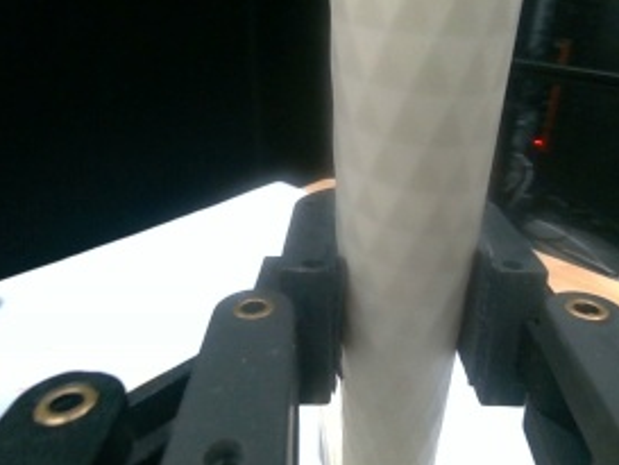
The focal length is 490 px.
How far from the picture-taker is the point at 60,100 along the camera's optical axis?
931 millimetres

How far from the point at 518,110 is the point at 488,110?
6.117 feet

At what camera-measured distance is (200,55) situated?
3.736ft

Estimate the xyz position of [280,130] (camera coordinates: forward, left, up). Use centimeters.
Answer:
(141.5, 8.1, 29.3)

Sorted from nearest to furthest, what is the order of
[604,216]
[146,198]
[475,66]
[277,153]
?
[475,66], [146,198], [277,153], [604,216]

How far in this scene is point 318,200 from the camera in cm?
10.1

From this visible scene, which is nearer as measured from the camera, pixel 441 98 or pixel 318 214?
pixel 441 98

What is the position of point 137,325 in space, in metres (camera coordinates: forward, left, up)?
(0.387, 0.129, -0.070)

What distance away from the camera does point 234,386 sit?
57 mm

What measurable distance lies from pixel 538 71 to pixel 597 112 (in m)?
0.750

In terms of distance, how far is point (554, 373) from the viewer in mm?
64

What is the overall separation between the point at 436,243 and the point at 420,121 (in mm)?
19

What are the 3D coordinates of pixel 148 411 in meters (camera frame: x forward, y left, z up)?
(0.068, 0.021, -0.024)

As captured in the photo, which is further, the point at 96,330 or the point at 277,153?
the point at 277,153

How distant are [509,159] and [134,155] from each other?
129.8 centimetres

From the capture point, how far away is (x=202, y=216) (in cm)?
54.4

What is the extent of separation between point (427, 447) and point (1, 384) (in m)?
0.331

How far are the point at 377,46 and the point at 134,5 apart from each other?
3.511 ft

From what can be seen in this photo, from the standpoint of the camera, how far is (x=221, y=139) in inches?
49.79

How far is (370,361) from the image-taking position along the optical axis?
3.40 inches

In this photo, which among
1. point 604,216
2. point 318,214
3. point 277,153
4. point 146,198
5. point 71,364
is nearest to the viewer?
point 318,214

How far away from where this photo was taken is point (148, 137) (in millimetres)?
1098

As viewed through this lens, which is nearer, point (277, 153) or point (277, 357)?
point (277, 357)
